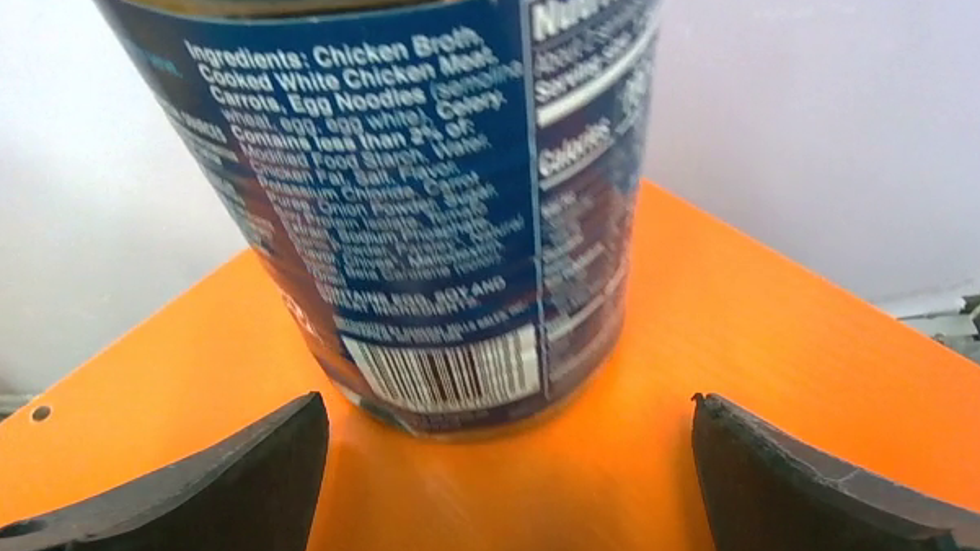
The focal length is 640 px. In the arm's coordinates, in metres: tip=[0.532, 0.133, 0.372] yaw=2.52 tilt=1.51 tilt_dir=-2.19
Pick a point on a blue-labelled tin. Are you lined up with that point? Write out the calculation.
Blue-labelled tin: pixel (411, 121)
Where the gripper would land if lowered straight down: (507, 414)
Gap right in the picture ≈ -0.005 m
Gap up in the picture ≈ -0.005 m (measured in the arm's xy plane; from this camera angle, the point appears above the landing spot)
Picture right, in the arm's axes = (cos(yaw), sin(yaw)) = (cos(2.52), sin(2.52)) = (-0.813, 0.582)
Picture up, in the arm's axes = (-sin(yaw), cos(yaw)) = (-0.582, -0.813)
Move = gap right × picture right + gap up × picture up = -0.005 × (-0.813, 0.582) + (-0.005) × (-0.582, -0.813) = (0.007, 0.001) m
New position = tip + move = (0.532, 0.133) + (0.007, 0.001) = (0.539, 0.134) m
Length of the move = √(0.007² + 0.001²) = 0.007 m
Lined up (within 0.02 m)? 0.007 < 0.02, so yes
